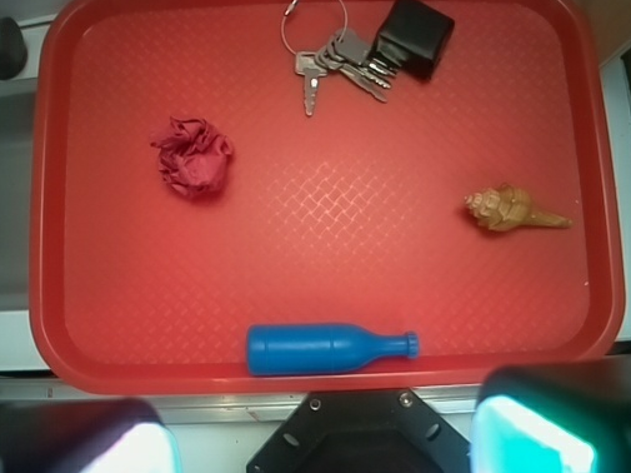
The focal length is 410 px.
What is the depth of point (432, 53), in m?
0.280
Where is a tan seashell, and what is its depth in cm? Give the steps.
Position in the image: (514, 208)
Opposite edges: (516, 188), (519, 227)
Apparent size = √((519 − 516)² + (227 − 188)²) = 39 px
Physical size ≈ 2.7 cm
Distance from the camera = focal length × physical size ÷ apparent size = 410 × 2.7 ÷ 39 = 28.4 cm
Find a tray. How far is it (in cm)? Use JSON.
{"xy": [325, 225], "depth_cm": 29.0}
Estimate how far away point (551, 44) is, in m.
0.302
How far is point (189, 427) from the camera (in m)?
0.279
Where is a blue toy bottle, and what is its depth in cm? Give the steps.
Position in the image: (326, 348)
Opposite edges: (246, 351), (418, 347)
Apparent size = √((418 − 246)² + (351 − 347)²) = 172 px
Physical size ≈ 10.8 cm
Distance from the camera = focal length × physical size ÷ apparent size = 410 × 10.8 ÷ 172 = 25.7 cm
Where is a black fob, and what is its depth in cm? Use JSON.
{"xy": [415, 34], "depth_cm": 28.1}
